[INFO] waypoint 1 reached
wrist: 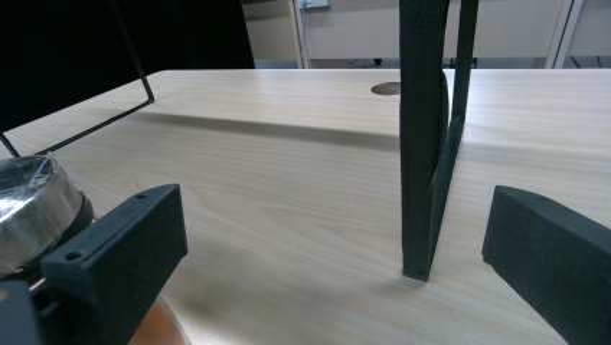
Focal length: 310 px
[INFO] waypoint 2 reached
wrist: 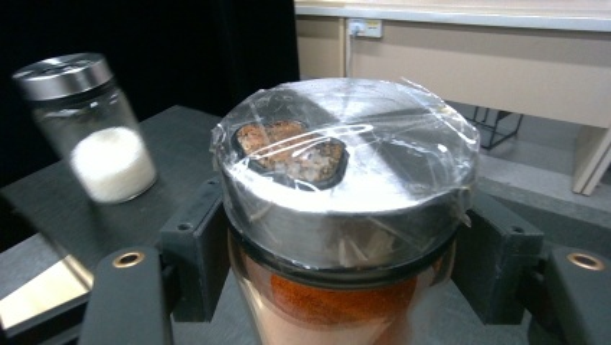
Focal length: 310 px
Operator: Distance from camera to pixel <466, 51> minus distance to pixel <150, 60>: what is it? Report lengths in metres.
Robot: 0.376
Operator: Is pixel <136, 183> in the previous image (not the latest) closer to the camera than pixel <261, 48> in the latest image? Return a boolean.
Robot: True
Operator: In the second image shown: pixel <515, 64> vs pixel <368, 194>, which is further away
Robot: pixel <515, 64>
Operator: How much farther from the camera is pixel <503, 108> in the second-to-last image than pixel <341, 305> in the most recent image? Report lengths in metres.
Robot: 0.256
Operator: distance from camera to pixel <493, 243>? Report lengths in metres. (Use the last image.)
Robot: 0.073
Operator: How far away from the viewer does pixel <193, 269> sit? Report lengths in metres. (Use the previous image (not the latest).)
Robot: 0.188
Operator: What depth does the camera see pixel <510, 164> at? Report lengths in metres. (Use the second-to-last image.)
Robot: 0.242
